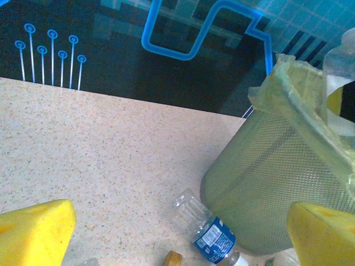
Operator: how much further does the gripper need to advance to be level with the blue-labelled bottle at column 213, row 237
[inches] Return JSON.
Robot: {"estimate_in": 6.4}
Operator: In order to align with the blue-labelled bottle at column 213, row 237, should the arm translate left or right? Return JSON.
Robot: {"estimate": "right"}
